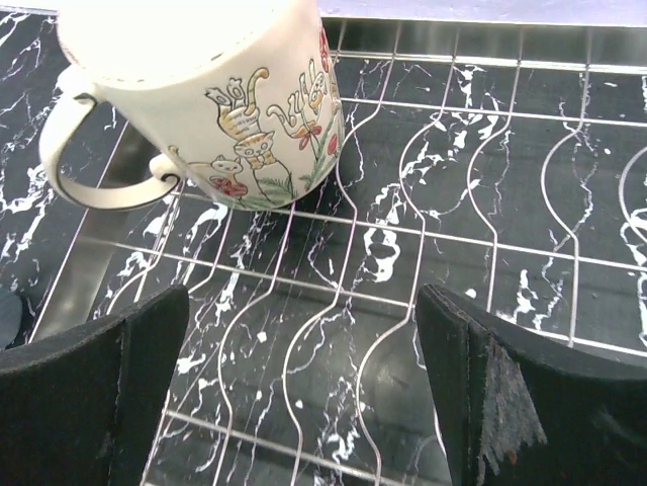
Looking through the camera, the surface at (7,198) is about 0.344 m away.
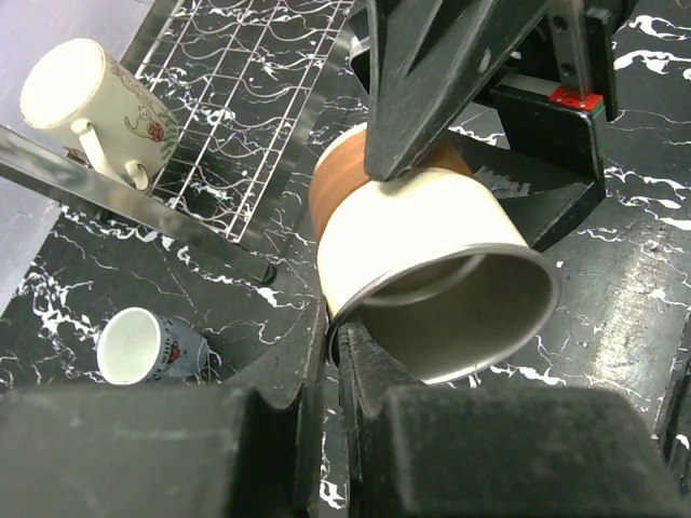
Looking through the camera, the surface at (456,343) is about 0.171 m away.
